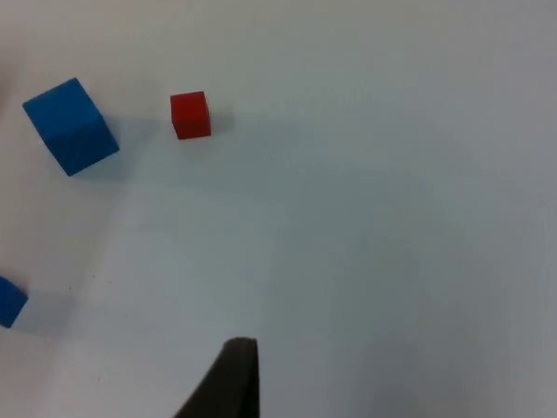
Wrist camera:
Find the distance between the point at (384, 314) and the point at (373, 389).
A) 0.084 metres B) 0.056 metres
=> B) 0.056 metres
farther from camera: the point at (196, 226) than the point at (373, 389)?
A) Yes B) No
=> A) Yes
Say the depth of the large blue block at pixel (70, 125).
A) 0.459 metres B) 0.975 metres
=> A) 0.459 metres
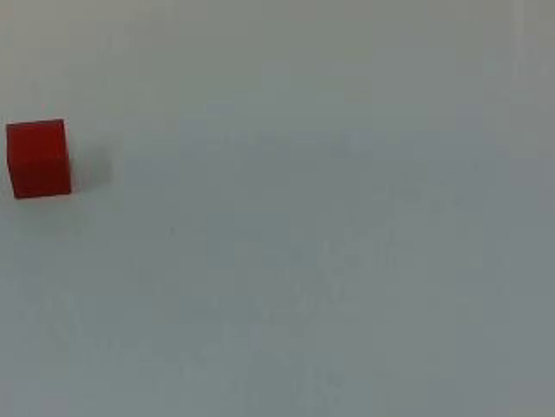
Find the distance between the point at (550, 119) and the white table at pixel (407, 286).
A) 0.156 metres B) 0.087 metres
=> A) 0.156 metres
farther from camera: the point at (297, 33) than the point at (6, 292)?
A) Yes B) No
=> A) Yes
Say the depth of the point at (485, 193).
A) 0.164 metres B) 0.374 metres C) 0.565 metres D) 0.247 metres
=> C) 0.565 metres
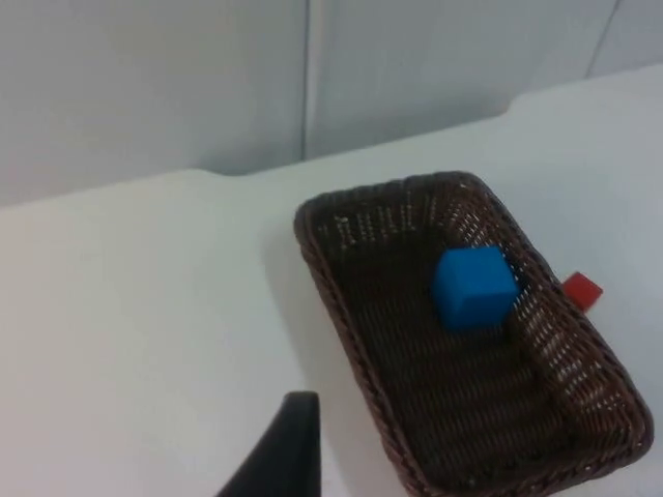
Find the distance between the cube at pixel (473, 287) and the point at (2, 312).
A) 0.396 metres B) 0.563 metres C) 0.278 metres
=> A) 0.396 metres
farther from camera: the point at (587, 35) than the point at (256, 238)?
A) Yes B) No
=> A) Yes
Say the depth of the cube at pixel (473, 287).
A) 0.356 metres B) 0.515 metres
=> B) 0.515 metres
